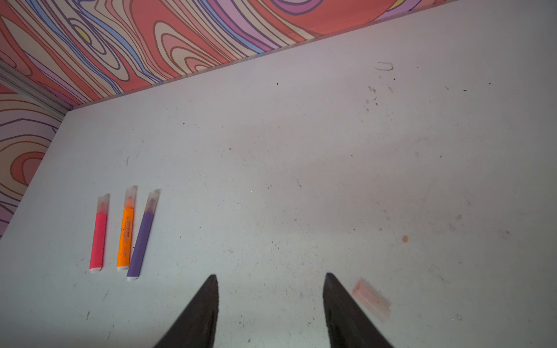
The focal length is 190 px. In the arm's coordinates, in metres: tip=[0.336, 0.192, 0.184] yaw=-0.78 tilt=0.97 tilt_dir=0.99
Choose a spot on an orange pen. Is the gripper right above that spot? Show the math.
Orange pen: pixel (124, 249)
Where the gripper would land: (304, 281)
Gap right in the picture ~ -0.290 m
Gap up in the picture ~ 0.047 m
Picture right, in the arm's axes = (cos(yaw), sin(yaw)) = (cos(-0.78), sin(-0.78)) = (0.711, -0.703)
Picture up, in the arm's axes = (-sin(yaw), cos(yaw)) = (0.703, 0.711)
Move = gap right * picture right + gap up * picture up = -0.290 * (0.711, -0.703) + 0.047 * (0.703, 0.711) = (-0.173, 0.237) m
Goal = tip + move = (0.336, 0.192) + (-0.173, 0.237) = (0.163, 0.429) m
Length of the move = sqrt((-0.173)**2 + 0.237**2) = 0.293 m
Lined up (within 0.02 m)? 0.293 >= 0.02, so no
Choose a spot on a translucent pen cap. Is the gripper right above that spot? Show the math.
Translucent pen cap: pixel (130, 191)
Where the gripper would land: (304, 281)
Gap right in the picture ~ -0.318 m
Gap up in the picture ~ 0.147 m
Picture right, in the arm's axes = (cos(yaw), sin(yaw)) = (cos(-0.78), sin(-0.78)) = (0.711, -0.703)
Picture up, in the arm's axes = (-sin(yaw), cos(yaw)) = (0.703, 0.711)
Move = gap right * picture right + gap up * picture up = -0.318 * (0.711, -0.703) + 0.147 * (0.703, 0.711) = (-0.123, 0.328) m
Goal = tip + move = (0.336, 0.192) + (-0.123, 0.328) = (0.213, 0.520) m
Length of the move = sqrt((-0.123)**2 + 0.328**2) = 0.350 m
Lined up (within 0.02 m)? 0.350 >= 0.02, so no
